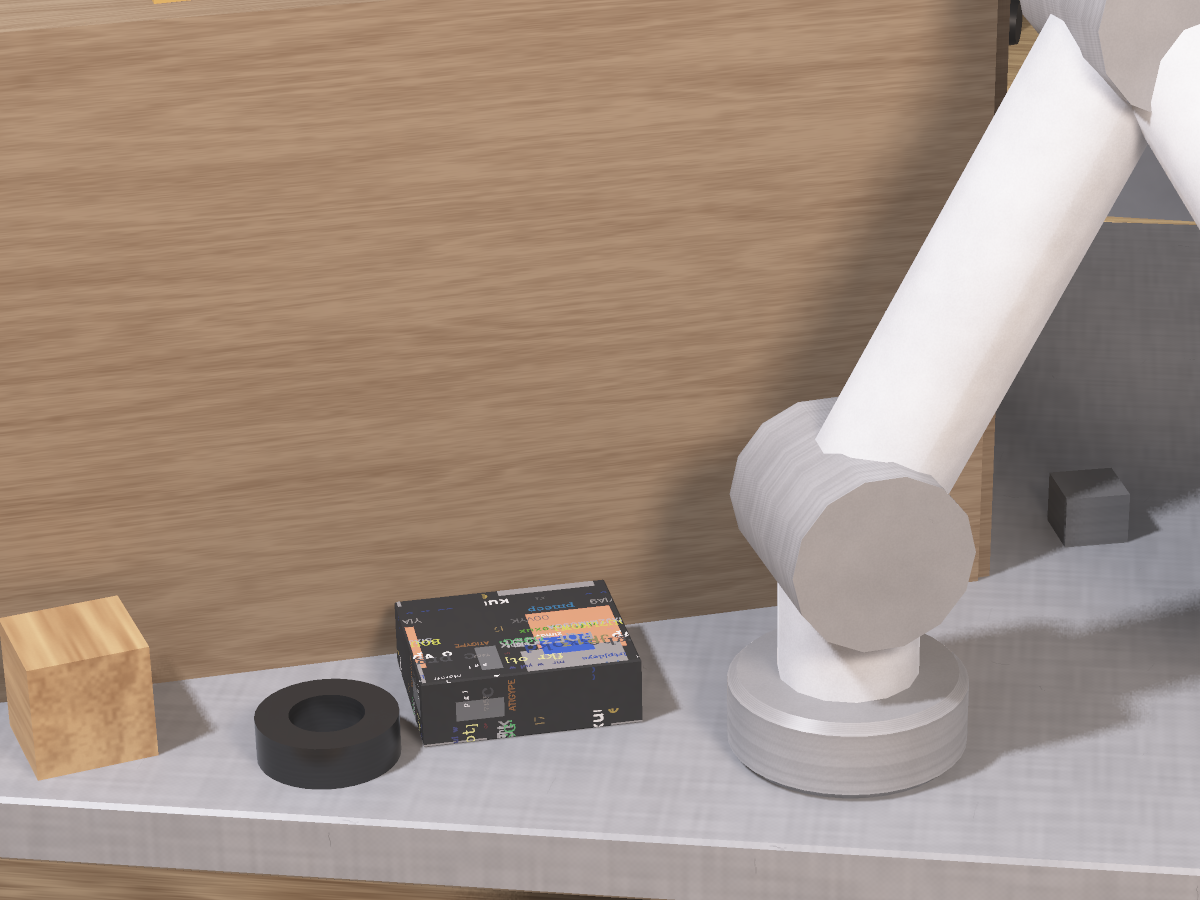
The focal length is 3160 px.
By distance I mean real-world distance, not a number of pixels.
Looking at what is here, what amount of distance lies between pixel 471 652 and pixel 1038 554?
11.81 inches

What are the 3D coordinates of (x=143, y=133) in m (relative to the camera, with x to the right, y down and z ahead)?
(-0.185, -0.129, 1.285)

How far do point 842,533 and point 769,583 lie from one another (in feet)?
0.662

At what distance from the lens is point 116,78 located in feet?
4.176

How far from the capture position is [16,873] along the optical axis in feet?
8.951

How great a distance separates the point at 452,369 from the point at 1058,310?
519mm

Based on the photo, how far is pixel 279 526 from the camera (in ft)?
4.491

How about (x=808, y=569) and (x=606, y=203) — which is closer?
(x=808, y=569)

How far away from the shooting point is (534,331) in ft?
4.461

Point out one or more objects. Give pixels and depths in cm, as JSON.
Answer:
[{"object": "block", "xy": [1088, 507], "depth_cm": 148.5}]

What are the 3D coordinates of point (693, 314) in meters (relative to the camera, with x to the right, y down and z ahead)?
(0.041, -0.059, 1.374)

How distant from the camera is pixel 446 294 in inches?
52.89

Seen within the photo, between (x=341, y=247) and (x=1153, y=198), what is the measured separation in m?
1.265

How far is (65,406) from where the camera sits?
132.4 cm

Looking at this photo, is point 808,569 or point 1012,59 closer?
point 808,569

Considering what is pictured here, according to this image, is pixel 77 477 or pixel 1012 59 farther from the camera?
pixel 1012 59

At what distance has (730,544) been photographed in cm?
142.4

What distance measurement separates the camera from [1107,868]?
1.236m
